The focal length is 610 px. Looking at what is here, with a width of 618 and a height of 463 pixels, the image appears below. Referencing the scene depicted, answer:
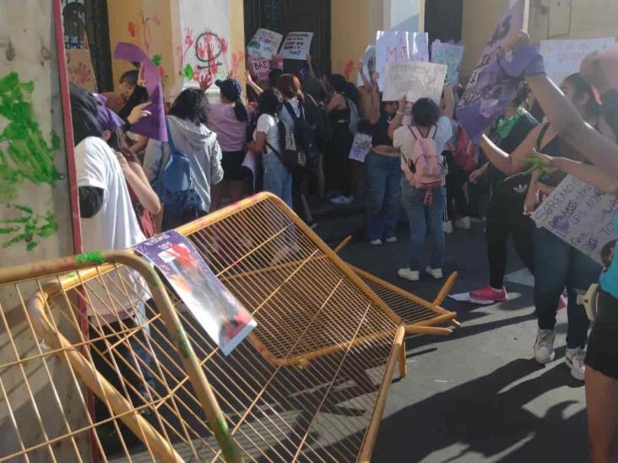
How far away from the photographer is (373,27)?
31.1 ft

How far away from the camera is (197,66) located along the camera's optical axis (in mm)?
7152

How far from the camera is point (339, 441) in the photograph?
3.20m

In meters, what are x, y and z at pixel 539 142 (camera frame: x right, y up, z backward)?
(1.47, 0.57, -3.92)

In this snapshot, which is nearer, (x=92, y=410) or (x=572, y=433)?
(x=92, y=410)

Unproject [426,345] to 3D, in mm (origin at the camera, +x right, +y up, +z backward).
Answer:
(869, -841, -4527)

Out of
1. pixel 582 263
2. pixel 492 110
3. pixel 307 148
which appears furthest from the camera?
pixel 307 148

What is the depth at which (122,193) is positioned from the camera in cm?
278

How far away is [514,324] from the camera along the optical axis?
16.3 feet

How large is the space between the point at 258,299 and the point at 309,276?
1.23 ft

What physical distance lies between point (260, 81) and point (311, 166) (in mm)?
2629

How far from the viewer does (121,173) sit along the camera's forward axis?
2770 millimetres

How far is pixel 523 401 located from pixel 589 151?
1.97 m

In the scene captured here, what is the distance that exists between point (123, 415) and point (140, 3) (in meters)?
6.57

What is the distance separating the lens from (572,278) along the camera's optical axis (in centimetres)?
412

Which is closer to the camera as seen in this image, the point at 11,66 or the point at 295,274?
the point at 11,66

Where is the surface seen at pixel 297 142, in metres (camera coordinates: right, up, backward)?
(-0.12, 0.94, -6.54)

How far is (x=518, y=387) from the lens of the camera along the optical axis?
12.8 feet

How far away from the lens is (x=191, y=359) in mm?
1445

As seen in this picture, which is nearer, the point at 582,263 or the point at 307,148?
the point at 582,263

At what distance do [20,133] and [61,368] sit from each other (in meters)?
0.74

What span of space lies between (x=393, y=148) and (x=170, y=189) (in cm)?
307

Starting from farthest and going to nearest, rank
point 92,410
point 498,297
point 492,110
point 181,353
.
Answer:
point 498,297 > point 492,110 > point 92,410 > point 181,353
